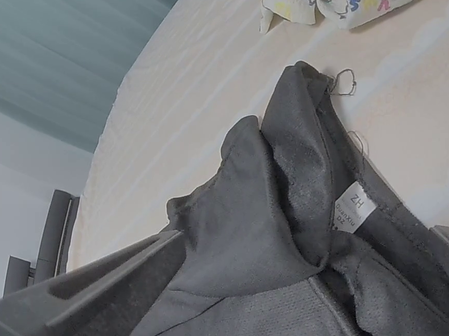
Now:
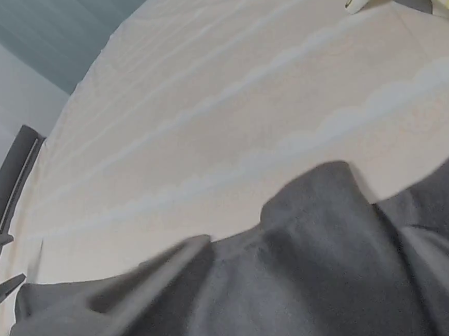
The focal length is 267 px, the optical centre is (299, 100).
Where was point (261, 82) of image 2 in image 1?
[222, 90]
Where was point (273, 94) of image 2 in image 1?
[228, 95]
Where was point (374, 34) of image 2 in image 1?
[273, 44]
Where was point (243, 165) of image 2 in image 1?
[216, 139]
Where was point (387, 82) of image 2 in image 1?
[275, 70]
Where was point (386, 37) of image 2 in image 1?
[277, 44]
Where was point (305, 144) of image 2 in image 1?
[242, 116]
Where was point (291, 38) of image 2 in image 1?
[236, 59]
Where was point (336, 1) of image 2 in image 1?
[257, 27]
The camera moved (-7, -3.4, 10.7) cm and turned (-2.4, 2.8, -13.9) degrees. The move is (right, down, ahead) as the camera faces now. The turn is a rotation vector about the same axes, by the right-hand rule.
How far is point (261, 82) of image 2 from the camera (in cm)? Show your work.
Match in image 1: (222, 90)
Lens distortion: small
Without the rotation = (222, 90) rotated by (2.4, -2.8, 13.9) degrees = (214, 58)
Disparity in x = 214 - 261 = -47 px
Pixels from centre = 214 - 299 = -85 px
Depth = (focal length * move right - pixels from centre * move ahead) / disparity = (267 * (-7) - (-85) * 10.7) / (-47) = (-1869 - (-909.5)) / (-47) = -959.5 / (-47) = 20.4 cm
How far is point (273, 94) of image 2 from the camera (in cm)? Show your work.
Match in image 1: (228, 95)
Lens distortion: small
Without the rotation = (228, 95) rotated by (2.4, -2.8, 13.9) degrees = (218, 65)
Disparity in x = 218 - 273 = -55 px
Pixels from centre = 218 - 299 = -81 px
Depth = (focal length * move right - pixels from centre * move ahead) / disparity = (267 * (-7) - (-81) * 10.7) / (-55) = (-1869 - (-866.7)) / (-55) = -1002.3 / (-55) = 18.2 cm
